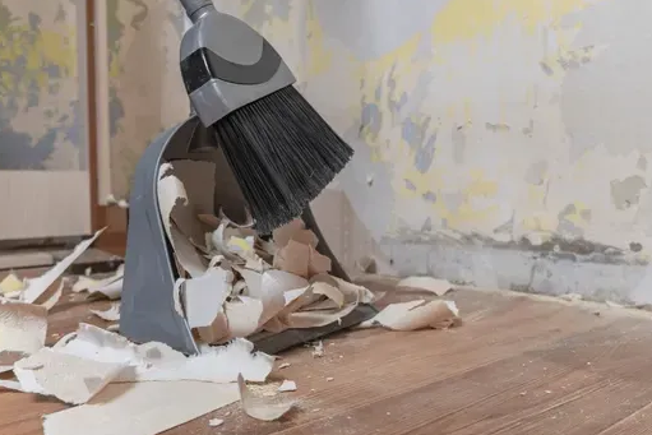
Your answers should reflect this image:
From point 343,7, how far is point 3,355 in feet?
2.85

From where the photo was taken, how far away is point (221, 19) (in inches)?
28.0

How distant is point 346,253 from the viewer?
125 centimetres

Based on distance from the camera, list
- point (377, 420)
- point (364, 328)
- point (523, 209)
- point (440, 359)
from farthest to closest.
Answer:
point (523, 209), point (364, 328), point (440, 359), point (377, 420)

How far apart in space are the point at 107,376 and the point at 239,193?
0.37 metres

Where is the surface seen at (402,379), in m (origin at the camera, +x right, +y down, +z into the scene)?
(0.07, 0.15, 0.59)

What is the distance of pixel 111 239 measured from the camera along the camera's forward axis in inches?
64.8

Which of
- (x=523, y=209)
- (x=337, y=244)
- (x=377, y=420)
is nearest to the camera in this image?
(x=377, y=420)

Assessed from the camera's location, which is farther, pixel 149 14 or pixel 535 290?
pixel 149 14

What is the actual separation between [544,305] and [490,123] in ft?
0.96

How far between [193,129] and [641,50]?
0.58 m

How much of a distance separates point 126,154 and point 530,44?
116 cm

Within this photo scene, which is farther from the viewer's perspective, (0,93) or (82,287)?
(0,93)

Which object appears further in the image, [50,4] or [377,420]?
[50,4]

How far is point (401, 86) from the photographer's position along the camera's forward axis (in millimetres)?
1128

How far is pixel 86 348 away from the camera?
0.66 metres

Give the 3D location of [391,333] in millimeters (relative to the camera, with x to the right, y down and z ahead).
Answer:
(79, 141, 772)

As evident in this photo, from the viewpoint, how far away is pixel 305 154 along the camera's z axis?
0.74m

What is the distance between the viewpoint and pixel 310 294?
0.80 m

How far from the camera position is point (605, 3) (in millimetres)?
847

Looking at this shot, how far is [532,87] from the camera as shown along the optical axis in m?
0.94

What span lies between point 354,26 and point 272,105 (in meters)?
0.55

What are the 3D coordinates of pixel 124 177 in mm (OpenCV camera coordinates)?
(-545, -107, 1728)
